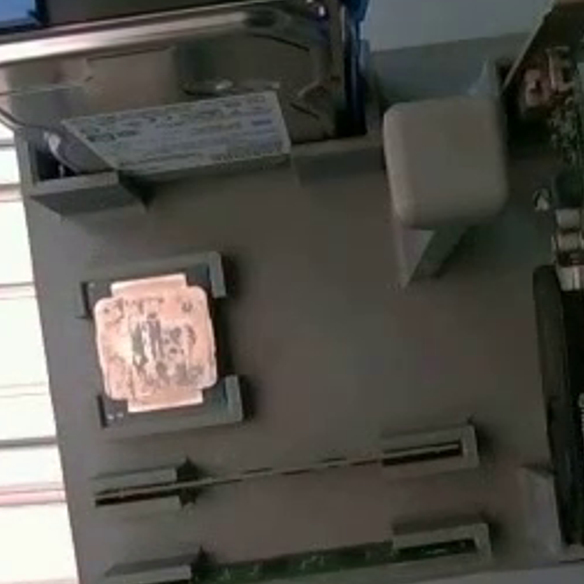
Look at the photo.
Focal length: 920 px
Is the width of the square silver processor chip above 6 centimeters? Write 1 for yes and 0 for no.
Answer:
0
Let me check the distance from the square silver processor chip at x=157, y=340 to the upright dark expansion card at x=582, y=401. (in centimeters) Answer in a sentence.
Answer:
A string stretched from the square silver processor chip to the upright dark expansion card would measure 15.8 centimeters.
The square silver processor chip or the upright dark expansion card, which one's closer? Answer in a sentence.
Answer:
Of the upright dark expansion card and the square silver processor chip, the one in front from the camera's view is the upright dark expansion card.
